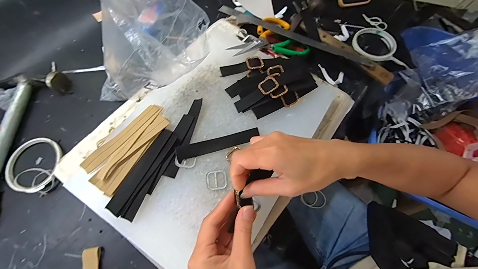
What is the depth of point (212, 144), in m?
0.315
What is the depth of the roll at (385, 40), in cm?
45.2
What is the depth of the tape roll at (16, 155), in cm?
33.6
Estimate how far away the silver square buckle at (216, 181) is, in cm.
29.9
